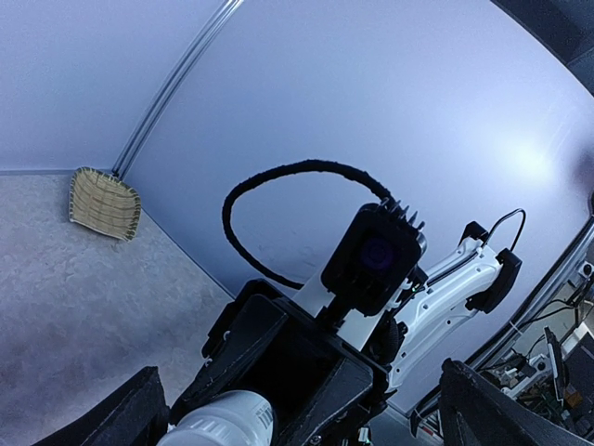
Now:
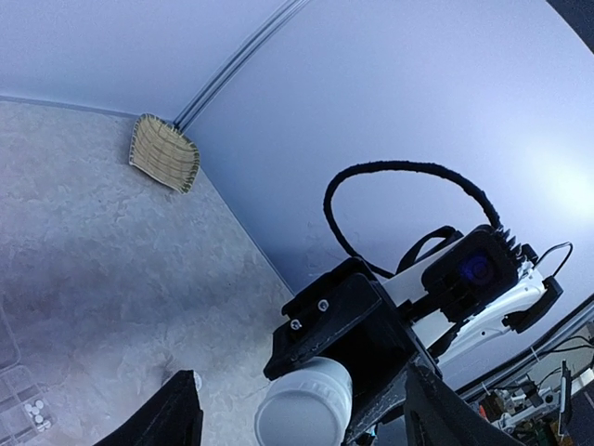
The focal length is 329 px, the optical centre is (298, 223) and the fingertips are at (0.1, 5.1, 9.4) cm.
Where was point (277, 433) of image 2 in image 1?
out of view
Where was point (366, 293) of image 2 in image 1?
[266, 312]
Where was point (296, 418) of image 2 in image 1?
out of view
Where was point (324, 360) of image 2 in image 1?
[234, 393]
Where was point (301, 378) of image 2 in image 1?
[195, 419]
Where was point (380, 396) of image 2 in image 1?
[304, 416]
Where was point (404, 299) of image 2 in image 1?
[320, 307]
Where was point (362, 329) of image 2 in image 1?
[278, 349]
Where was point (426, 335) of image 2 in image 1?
[354, 338]
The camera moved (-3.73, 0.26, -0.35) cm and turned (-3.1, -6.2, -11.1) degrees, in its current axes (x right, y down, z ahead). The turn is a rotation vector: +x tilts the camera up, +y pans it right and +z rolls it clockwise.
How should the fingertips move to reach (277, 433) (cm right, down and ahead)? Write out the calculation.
Match in image 1: out of view, so can't triangulate
Estimated depth ~ 8.5 cm
Right of the camera ~ -0.6 cm
Down from the camera ~ 6.3 cm
Offset = (right, down, depth) - fingertips = (-0.6, 6.3, 8.5) - (0.1, 5.1, 9.4) = (-0.7, 1.2, -0.9) cm
Between the fingers? yes
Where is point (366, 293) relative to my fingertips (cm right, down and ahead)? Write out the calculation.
Match in image 1: (266, 312)
Lens distortion: small
Corrected for the turn = (266, 312) rotated by (3.1, 6.2, 11.1) degrees = (287, 288)
Parallax in x = 287 - 366 = -79 px
Pixels from centre = 287 - 298 = -11 px
Depth = (focal length * move right - pixels from centre * move ahead) / parallax = (329 * (-3.73) - (-11) * (-0.35)) / (-79) = (-1227.17 - 3.85) / (-79) = -1231.02 / (-79) = 15.6 cm
Right of the camera = (x - centre x) * depth / focal length = (366 - 298) * 15.6 / 329 = 3.2 cm
Down from the camera = (y - centre y) * depth / focal length = (293 - 223) * 15.6 / 329 = 3.3 cm
Offset = (right, down, depth) - fingertips = (3.2, 3.3, 15.6) - (0.1, 5.1, 9.4) = (3.1, -1.8, 6.2) cm
Between the fingers? no
